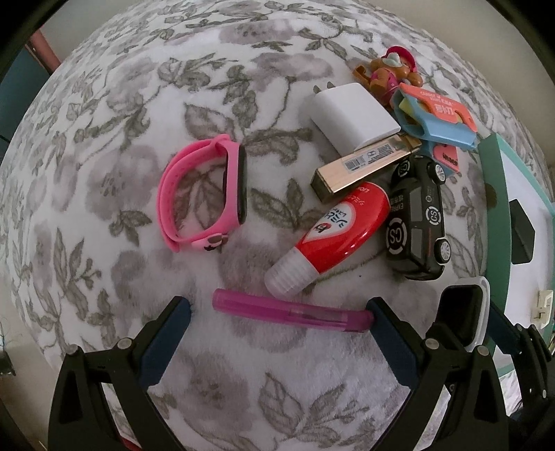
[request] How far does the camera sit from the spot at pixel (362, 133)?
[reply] 9.8cm
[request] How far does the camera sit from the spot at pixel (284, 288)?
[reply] 9.9cm
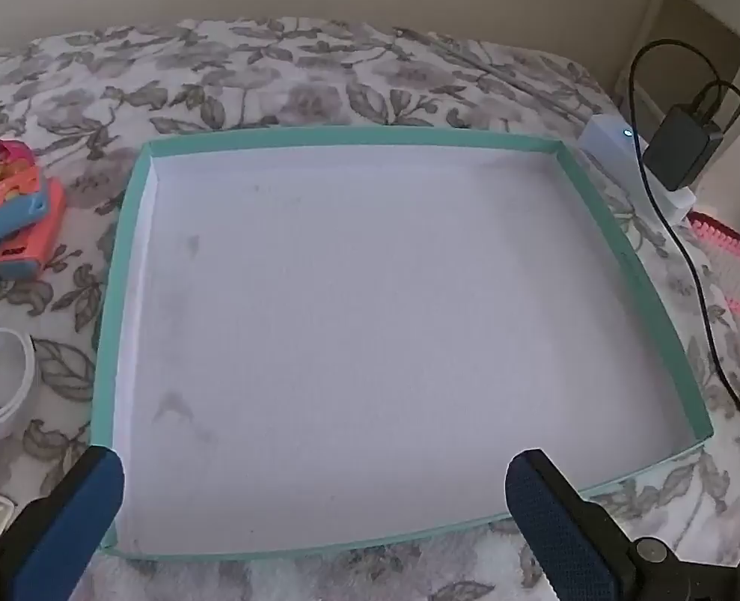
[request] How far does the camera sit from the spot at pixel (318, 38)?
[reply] 41.6cm
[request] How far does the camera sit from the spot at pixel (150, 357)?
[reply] 20.0cm
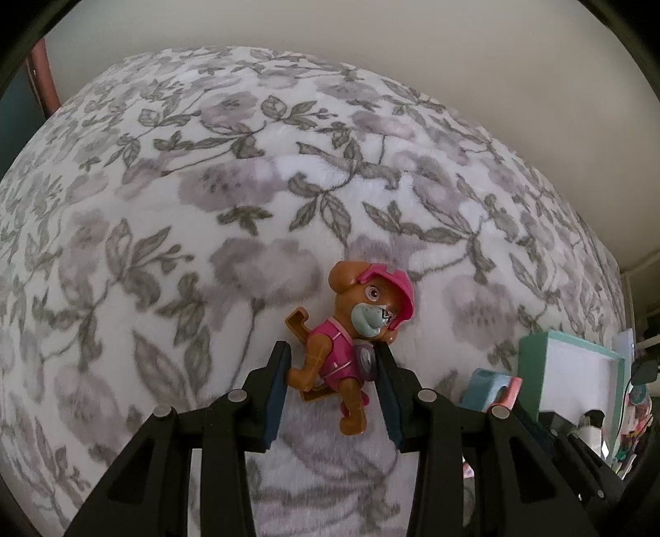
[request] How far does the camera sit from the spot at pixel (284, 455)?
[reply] 11.4cm
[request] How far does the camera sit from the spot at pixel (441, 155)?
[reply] 21.5cm
